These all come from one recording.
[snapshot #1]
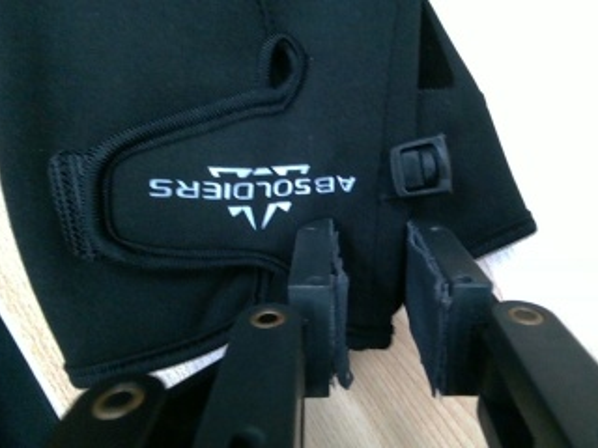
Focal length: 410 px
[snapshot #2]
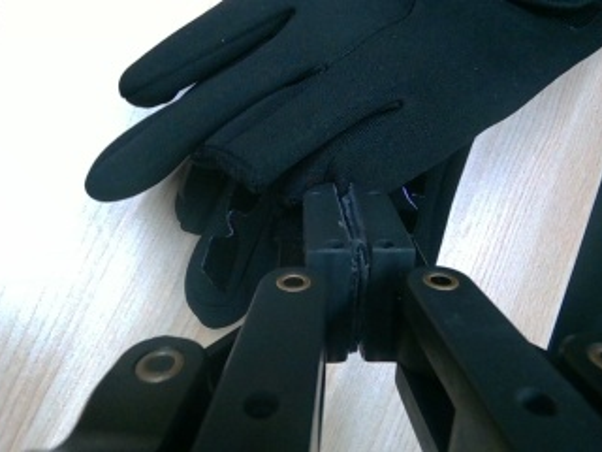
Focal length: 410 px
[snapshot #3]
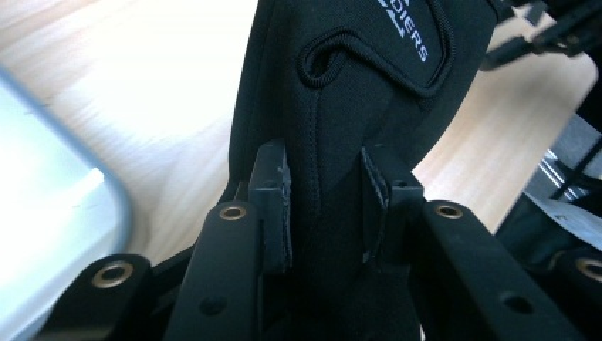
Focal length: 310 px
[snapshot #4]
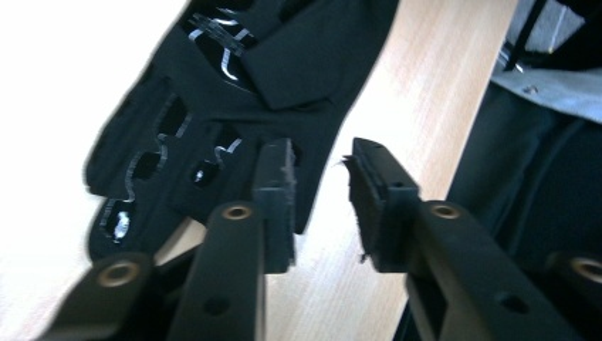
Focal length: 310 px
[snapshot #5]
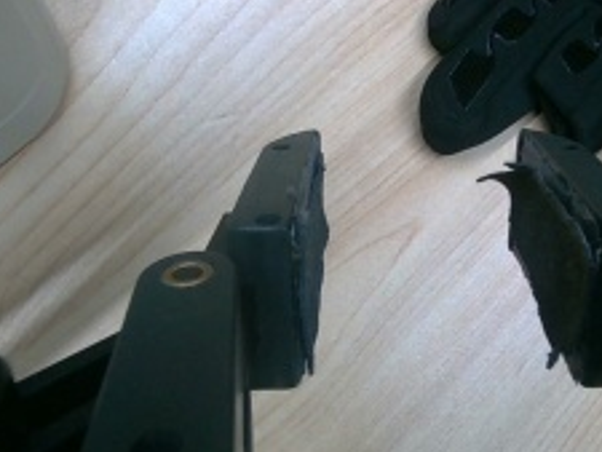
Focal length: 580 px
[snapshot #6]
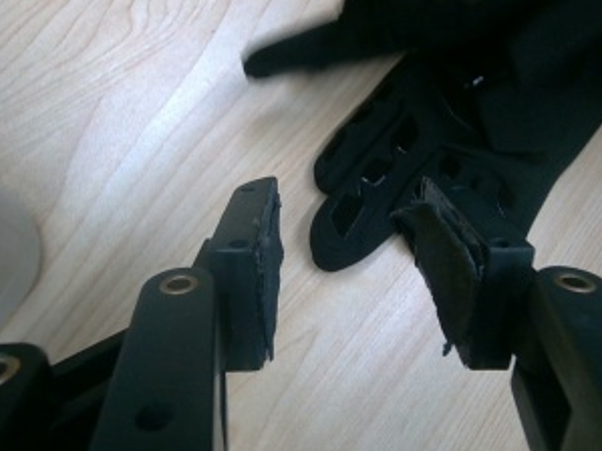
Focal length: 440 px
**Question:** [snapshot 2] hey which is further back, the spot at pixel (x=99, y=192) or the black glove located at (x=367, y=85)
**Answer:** The black glove located at (x=367, y=85) is deeper.

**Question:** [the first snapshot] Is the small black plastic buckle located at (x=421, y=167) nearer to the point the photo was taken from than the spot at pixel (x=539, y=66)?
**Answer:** Yes.

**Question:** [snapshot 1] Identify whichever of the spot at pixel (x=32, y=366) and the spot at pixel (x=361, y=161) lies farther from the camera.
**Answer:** The spot at pixel (x=32, y=366) is more distant.

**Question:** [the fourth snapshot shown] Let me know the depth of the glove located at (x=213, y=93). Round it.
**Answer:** The depth is 14 cm.

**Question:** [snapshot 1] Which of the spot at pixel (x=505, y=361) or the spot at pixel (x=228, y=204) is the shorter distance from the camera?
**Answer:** It looks like the spot at pixel (x=505, y=361) is nearer.

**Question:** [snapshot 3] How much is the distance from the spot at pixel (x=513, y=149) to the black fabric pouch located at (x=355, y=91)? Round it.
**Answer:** I'd say 33 cm.

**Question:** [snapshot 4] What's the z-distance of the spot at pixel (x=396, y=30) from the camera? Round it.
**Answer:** Around 20 cm.

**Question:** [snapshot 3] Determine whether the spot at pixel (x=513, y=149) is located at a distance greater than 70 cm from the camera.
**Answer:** No.

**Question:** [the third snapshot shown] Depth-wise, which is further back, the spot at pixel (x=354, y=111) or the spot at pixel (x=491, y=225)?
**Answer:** That's the spot at pixel (x=491, y=225).

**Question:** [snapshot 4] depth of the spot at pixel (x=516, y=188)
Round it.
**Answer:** Close to 21 cm.

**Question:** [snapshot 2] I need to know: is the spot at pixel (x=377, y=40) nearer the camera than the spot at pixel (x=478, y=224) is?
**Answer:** Yes.

